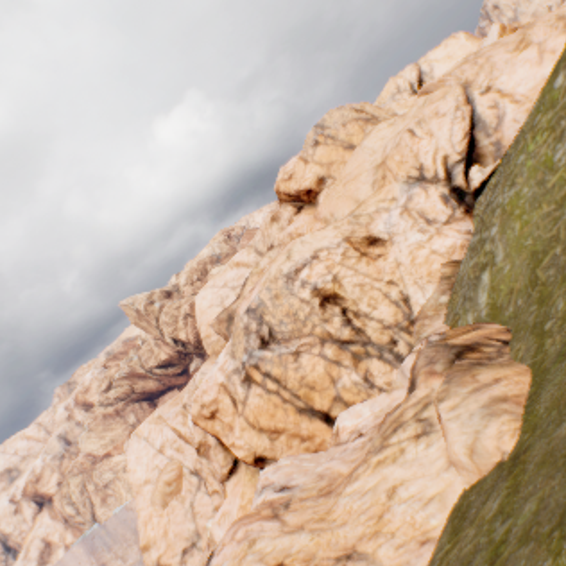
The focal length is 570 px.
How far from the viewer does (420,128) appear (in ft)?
156

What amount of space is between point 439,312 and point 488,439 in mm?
19120

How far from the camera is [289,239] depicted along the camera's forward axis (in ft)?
202

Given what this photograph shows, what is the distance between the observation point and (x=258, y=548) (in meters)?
23.4

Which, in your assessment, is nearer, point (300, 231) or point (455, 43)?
point (300, 231)

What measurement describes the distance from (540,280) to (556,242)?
198 cm

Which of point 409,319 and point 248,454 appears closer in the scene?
point 409,319

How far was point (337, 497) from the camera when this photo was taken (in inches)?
1004

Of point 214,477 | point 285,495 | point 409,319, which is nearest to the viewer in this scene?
point 285,495

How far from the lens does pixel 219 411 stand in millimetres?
49962

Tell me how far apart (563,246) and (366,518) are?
50.2 feet

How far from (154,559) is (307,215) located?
4432cm

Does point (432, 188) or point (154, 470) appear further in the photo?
point (154, 470)

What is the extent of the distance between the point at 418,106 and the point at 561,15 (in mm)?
12455

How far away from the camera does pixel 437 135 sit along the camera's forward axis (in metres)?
46.1

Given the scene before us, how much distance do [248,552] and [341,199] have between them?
39057 mm

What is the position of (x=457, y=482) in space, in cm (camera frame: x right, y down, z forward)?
(654, 751, 2166)

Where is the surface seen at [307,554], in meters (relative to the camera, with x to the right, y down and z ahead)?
(0.94, 10.63, 22.32)

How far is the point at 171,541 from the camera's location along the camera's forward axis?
220 feet

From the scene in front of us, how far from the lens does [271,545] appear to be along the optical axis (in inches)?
922

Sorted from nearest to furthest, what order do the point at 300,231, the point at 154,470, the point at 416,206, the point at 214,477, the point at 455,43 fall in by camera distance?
the point at 416,206, the point at 214,477, the point at 300,231, the point at 154,470, the point at 455,43

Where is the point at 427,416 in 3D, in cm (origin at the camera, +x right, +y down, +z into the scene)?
(634, 589, 2542)

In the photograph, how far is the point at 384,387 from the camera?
42194mm
